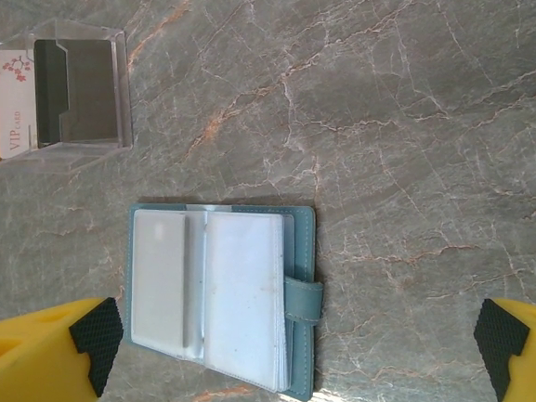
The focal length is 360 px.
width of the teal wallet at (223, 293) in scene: 9.9 cm
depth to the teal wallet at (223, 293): 21.7 cm
